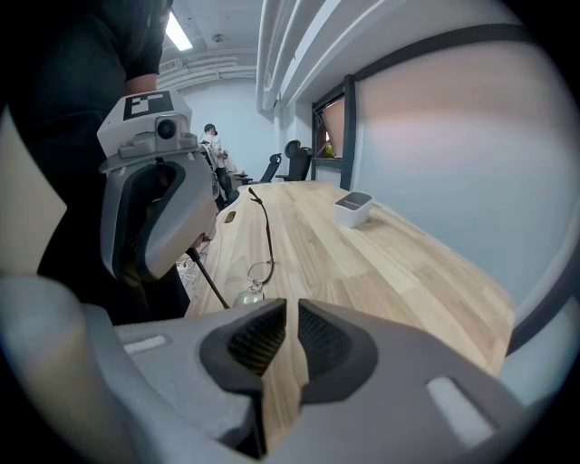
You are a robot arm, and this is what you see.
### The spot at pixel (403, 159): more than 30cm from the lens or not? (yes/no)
yes

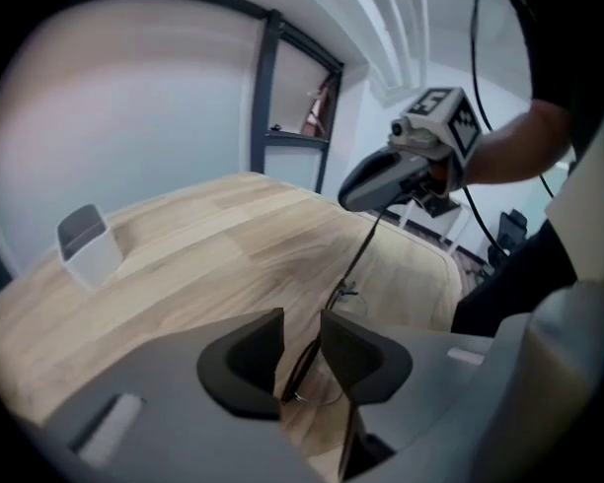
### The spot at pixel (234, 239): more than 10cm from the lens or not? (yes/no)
yes

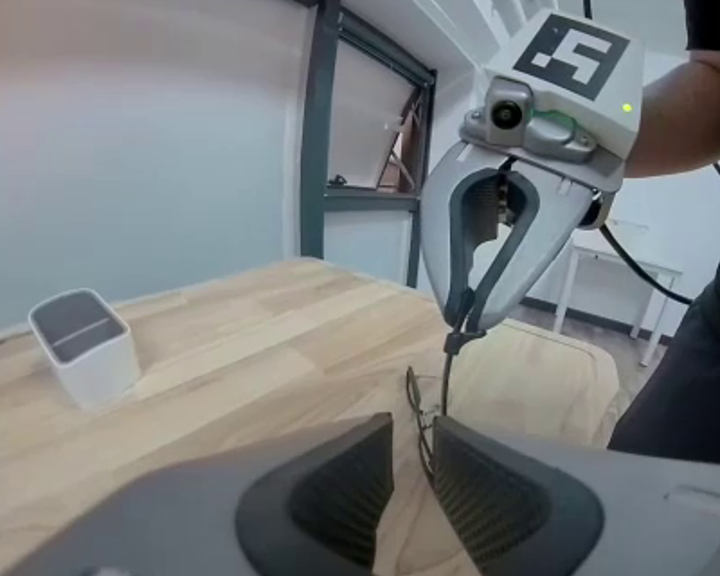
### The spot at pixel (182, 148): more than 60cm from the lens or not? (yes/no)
yes

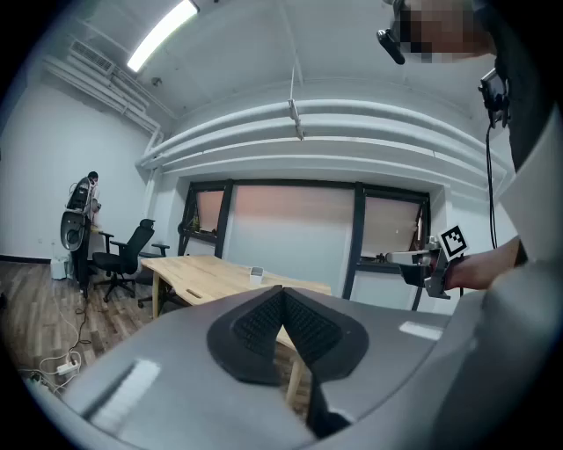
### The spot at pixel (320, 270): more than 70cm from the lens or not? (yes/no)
yes

